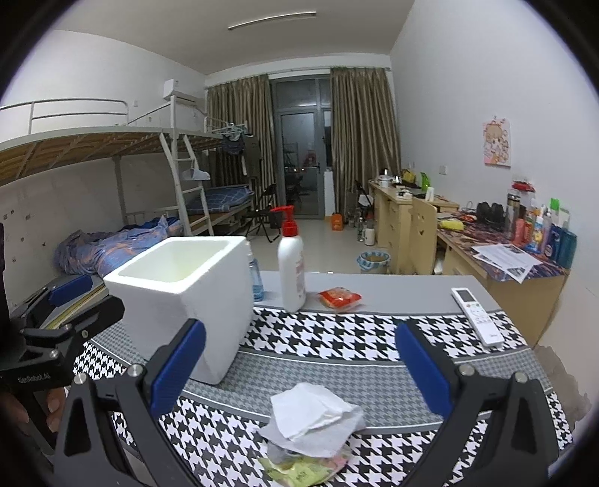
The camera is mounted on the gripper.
For someone opposite the camera, to bring the red snack packet located at [340, 298] closer to the white remote, should I say move it to your right or left?

left

If the wrist camera were aimed at the red snack packet located at [340, 298], which way should it pan to aim at the white remote, right or left?

right

